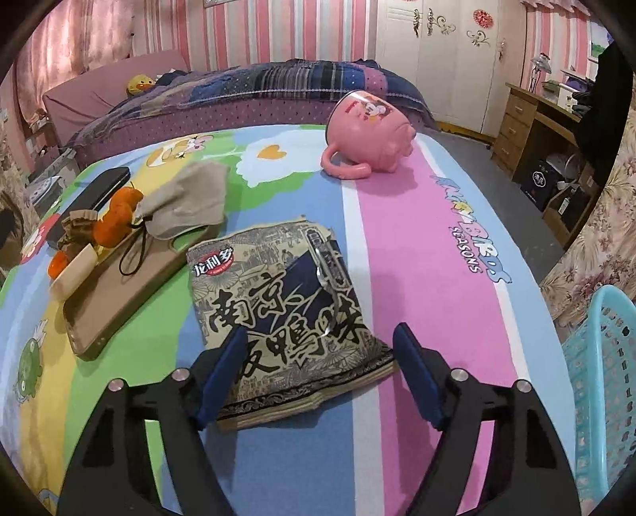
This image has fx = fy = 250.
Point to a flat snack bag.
[282, 314]

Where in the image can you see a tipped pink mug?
[370, 139]

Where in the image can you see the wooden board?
[123, 286]

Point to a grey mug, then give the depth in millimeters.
grey mug not found

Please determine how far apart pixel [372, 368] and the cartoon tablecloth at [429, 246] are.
102 millimeters

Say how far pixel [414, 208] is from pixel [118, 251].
259 millimeters

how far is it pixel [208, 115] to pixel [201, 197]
967 millimeters

